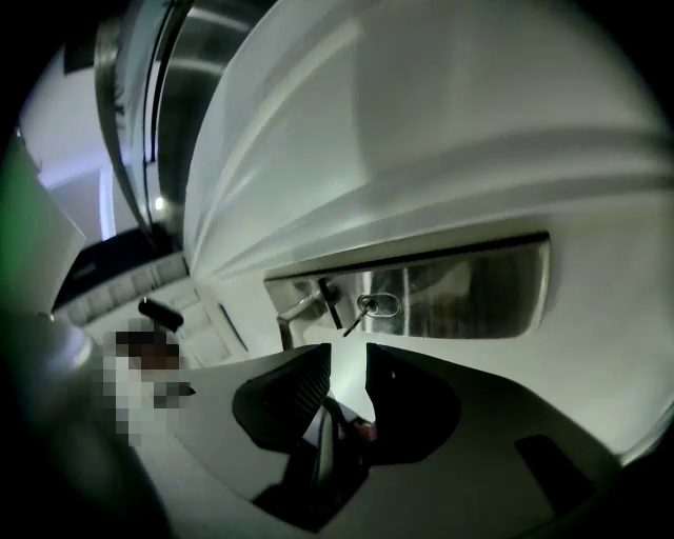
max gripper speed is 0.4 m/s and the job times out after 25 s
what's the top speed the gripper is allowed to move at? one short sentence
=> the gripper can move at up to 0.4 m/s.
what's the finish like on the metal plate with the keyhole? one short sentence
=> it's shiny and reflective, with light and dark streaks across it.
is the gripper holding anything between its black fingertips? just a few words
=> nothing that i can see
Depth estimate for the spot at (339,394), please.
=> 29.0cm
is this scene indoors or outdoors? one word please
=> indoors
